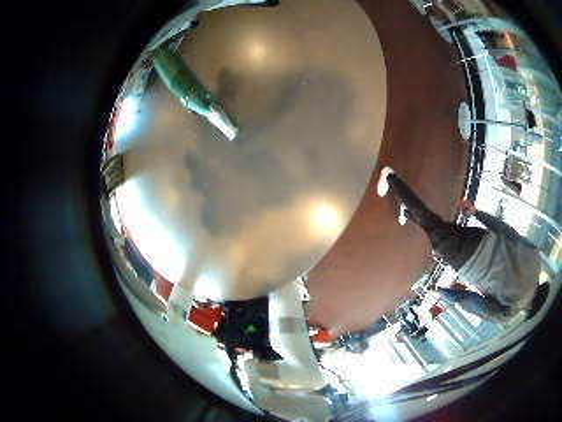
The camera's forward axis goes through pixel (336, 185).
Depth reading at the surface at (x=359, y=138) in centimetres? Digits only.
18.8
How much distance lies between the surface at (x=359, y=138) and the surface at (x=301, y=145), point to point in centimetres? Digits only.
8.5
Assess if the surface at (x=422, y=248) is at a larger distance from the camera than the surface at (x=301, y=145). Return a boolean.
true
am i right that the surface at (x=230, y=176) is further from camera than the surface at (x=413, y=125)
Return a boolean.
false
